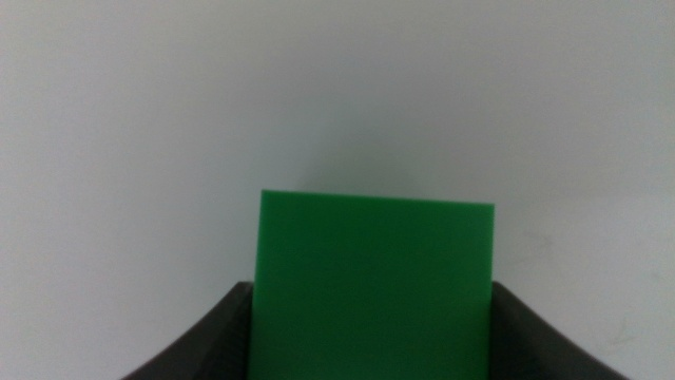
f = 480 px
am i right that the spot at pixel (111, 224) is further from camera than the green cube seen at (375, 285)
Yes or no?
yes
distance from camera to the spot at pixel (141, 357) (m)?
0.146
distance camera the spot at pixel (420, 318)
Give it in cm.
10.5
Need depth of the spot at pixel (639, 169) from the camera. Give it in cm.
15.4
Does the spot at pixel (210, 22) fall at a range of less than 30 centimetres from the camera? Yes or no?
yes
